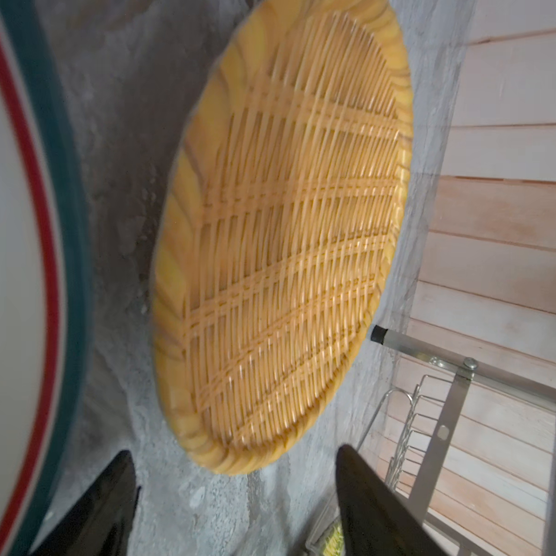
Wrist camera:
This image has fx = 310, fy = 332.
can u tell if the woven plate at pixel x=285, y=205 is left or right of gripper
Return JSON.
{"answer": "right"}

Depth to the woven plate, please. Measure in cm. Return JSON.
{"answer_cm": 11.8}

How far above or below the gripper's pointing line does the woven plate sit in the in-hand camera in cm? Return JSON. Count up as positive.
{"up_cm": 6.0}

